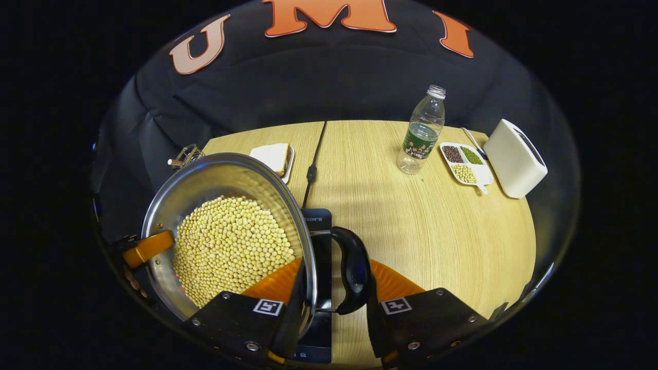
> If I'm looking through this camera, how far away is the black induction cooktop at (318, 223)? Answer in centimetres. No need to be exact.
~26 cm.
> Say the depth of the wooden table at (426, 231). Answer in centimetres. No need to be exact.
~27 cm.
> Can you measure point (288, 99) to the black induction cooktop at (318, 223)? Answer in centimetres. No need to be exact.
~46 cm.
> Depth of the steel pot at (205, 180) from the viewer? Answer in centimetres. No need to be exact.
~18 cm.
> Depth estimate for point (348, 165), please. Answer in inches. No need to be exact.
~15 in.
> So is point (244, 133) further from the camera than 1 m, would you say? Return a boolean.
False
